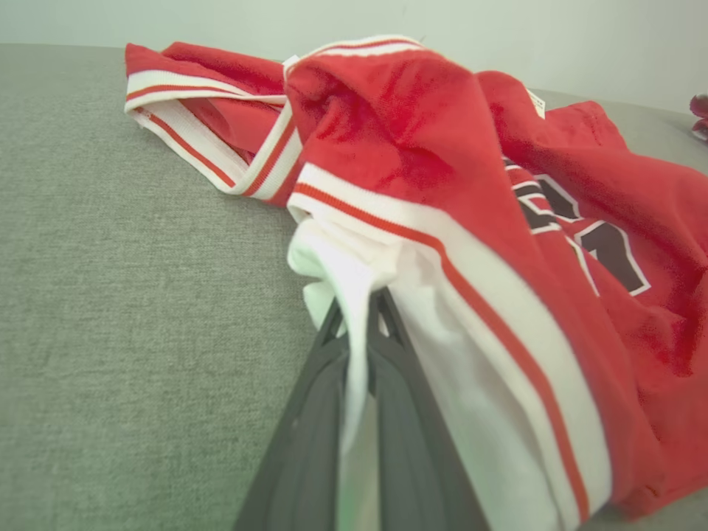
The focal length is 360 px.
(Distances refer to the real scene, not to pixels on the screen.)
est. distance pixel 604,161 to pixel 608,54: 573 mm
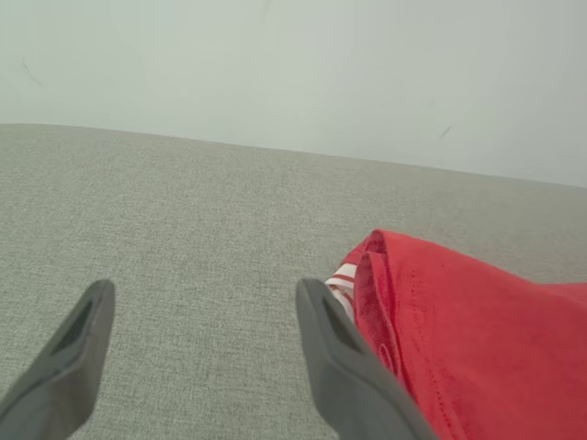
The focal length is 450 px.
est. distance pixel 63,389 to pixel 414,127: 657 mm
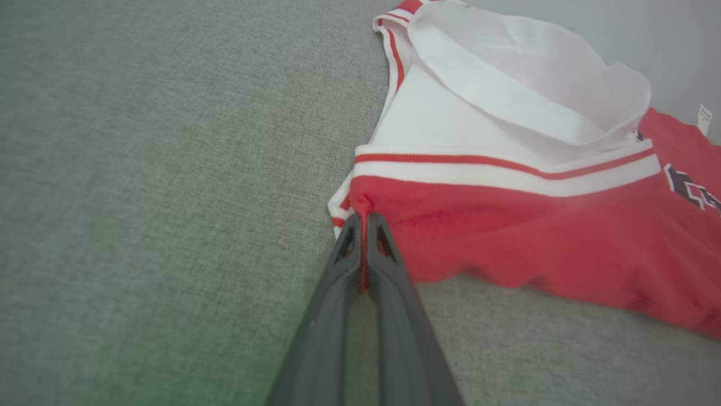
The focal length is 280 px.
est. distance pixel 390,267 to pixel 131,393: 79 mm
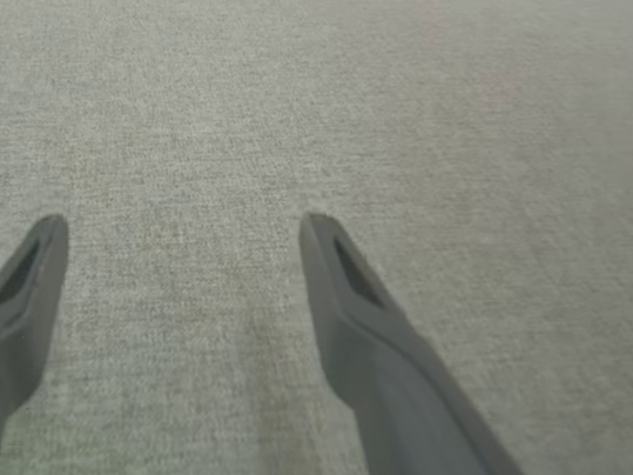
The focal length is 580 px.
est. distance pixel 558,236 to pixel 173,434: 121 mm
